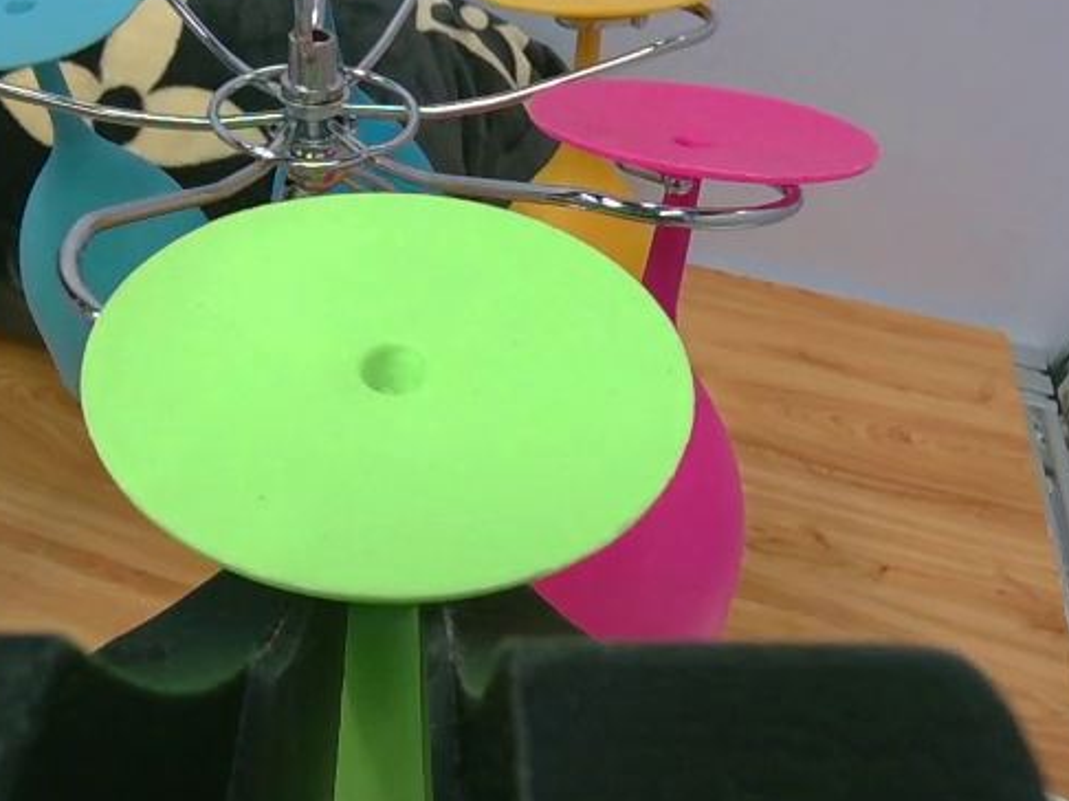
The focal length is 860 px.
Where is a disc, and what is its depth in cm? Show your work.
Pixel: (372, 397)
Edges: (82, 398), (691, 398)
Size in pixels = 691 - 82 = 609 px
True size ~ 7.1 cm
Distance = focal length * true size / size in pixels = 860 * 7.1 / 609 = 10.0 cm
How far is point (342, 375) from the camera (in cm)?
10.5
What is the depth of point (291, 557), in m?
0.08
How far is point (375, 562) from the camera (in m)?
0.08
